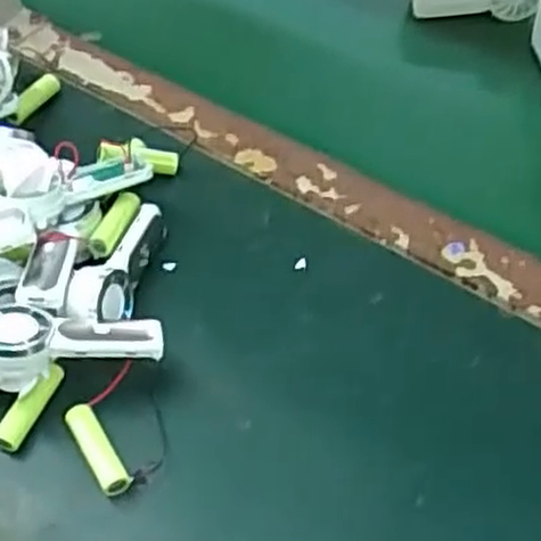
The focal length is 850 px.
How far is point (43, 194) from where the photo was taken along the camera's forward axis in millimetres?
481

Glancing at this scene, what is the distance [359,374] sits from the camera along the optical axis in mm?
446

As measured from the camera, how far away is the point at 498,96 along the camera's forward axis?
24.55 inches

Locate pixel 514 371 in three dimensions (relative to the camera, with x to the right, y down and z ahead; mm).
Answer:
(128, 54, 450)

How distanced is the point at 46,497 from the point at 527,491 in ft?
0.771

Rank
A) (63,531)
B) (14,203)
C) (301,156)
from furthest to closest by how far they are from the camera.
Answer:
(301,156) → (14,203) → (63,531)

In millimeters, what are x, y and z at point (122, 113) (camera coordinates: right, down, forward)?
(-108, -114, 627)

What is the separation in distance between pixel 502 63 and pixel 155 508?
0.411 meters

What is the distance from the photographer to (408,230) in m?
0.516

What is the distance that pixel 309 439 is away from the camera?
42.3 cm

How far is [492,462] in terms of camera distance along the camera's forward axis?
1.361ft

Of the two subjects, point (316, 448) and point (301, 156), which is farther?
point (301, 156)

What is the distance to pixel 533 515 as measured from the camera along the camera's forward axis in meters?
0.397

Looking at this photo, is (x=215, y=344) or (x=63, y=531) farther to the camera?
(x=215, y=344)

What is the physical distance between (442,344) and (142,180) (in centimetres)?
20.4

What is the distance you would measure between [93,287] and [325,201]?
16.1 cm

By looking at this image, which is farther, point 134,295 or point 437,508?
point 134,295

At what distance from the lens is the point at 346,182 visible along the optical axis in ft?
1.793

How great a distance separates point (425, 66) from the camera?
65.1cm

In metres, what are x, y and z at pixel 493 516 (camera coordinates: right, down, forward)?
(0.105, 0.116, 0.398)

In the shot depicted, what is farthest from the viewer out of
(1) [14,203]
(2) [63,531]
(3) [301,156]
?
(3) [301,156]

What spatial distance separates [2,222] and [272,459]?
7.76 inches

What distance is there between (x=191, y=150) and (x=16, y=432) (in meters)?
0.231
